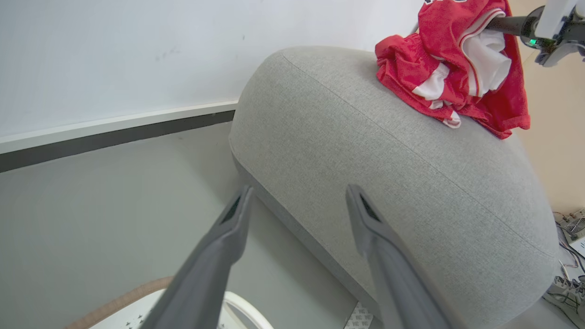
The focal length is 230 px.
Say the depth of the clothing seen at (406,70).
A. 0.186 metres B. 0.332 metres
B
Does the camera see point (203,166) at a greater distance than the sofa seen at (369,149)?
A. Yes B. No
A
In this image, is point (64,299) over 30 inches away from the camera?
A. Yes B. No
B
